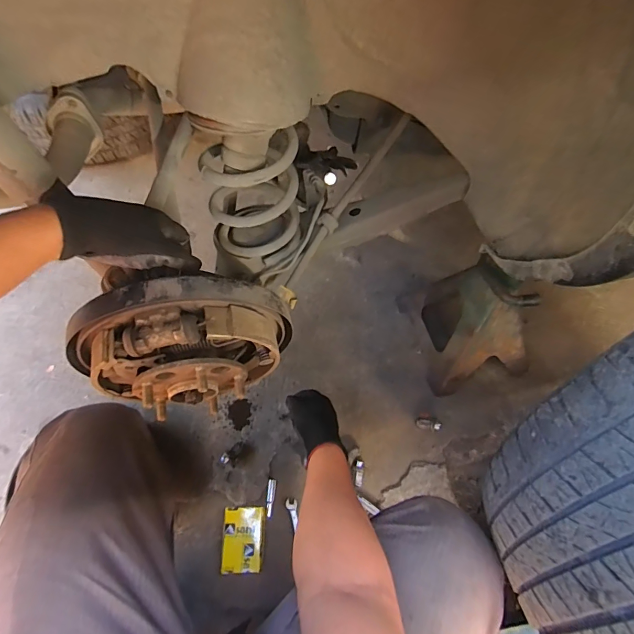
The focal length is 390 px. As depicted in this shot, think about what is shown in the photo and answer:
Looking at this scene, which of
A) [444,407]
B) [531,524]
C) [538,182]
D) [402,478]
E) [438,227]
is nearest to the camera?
[531,524]

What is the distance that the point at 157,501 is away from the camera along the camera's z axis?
51.8 centimetres

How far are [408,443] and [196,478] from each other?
439 millimetres

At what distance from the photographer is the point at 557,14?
1.053 feet

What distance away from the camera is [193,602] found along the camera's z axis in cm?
66.6

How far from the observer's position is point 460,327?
0.790 meters

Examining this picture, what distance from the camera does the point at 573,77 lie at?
1.142 ft

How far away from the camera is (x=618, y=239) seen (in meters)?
0.296

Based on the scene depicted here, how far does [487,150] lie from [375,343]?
535 millimetres

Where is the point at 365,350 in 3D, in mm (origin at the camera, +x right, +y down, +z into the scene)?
(114, 78, 913)

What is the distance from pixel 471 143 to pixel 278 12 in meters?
0.285

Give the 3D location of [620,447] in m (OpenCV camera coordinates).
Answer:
(0.210, 0.090, 0.268)

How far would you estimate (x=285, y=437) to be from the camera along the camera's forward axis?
0.805 m

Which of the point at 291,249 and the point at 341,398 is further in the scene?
the point at 341,398

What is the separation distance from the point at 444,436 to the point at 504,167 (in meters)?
0.544

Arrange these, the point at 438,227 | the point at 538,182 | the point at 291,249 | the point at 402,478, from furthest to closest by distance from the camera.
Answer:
the point at 438,227 > the point at 402,478 > the point at 291,249 > the point at 538,182

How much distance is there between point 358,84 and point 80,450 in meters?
0.559

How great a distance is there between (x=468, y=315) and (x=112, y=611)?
0.696 metres

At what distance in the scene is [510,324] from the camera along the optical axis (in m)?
0.749

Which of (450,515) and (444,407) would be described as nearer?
(450,515)

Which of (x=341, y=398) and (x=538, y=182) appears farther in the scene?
(x=341, y=398)

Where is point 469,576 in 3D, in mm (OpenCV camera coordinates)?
(154, 263, 394)

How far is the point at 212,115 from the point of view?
40.2cm
